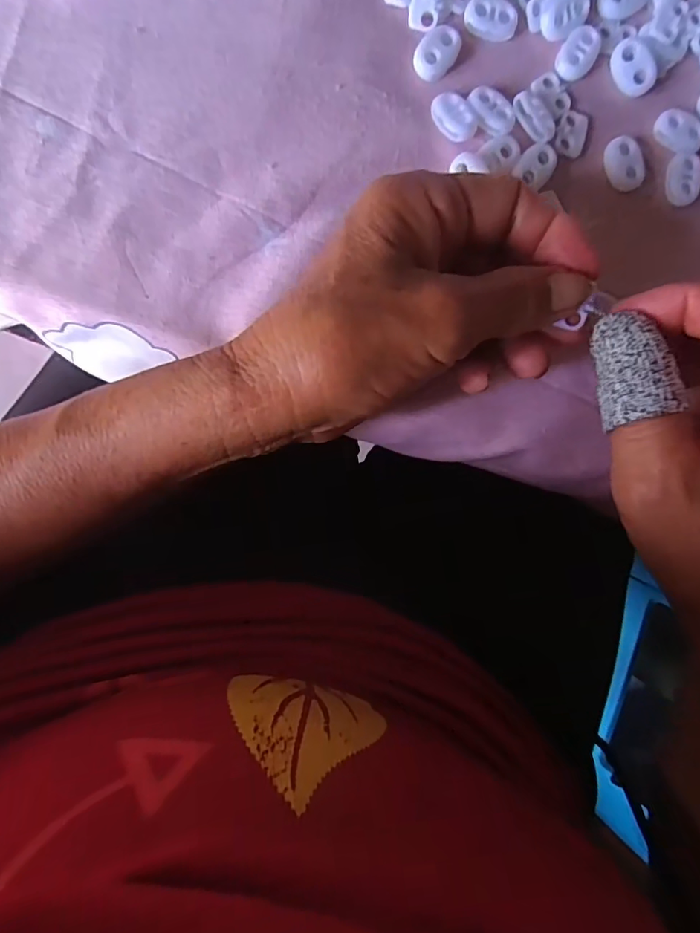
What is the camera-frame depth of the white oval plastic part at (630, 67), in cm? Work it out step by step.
Edges: (633, 37), (633, 97)
True size across the line of sight ≈ 2.6 cm
Size in pixels = 97 - 37 = 60 px
Focal length ≈ 530 px
Depth = focal length · true size / size in pixels = 530 · 2.6 / 60 = 23.0 cm
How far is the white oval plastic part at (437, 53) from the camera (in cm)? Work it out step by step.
Edges: (453, 27), (420, 78)
True size across the line of sight ≈ 2.5 cm
Size in pixels = √((453 - 420)² + (78 - 27)²) = 61 px
Depth = focal length · true size / size in pixels = 530 · 2.5 / 61 = 21.7 cm
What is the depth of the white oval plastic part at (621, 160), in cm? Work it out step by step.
Edges: (624, 135), (624, 192)
True size across the line of sight ≈ 2.5 cm
Size in pixels = 192 - 135 = 57 px
Depth = focal length · true size / size in pixels = 530 · 2.5 / 57 = 23.2 cm
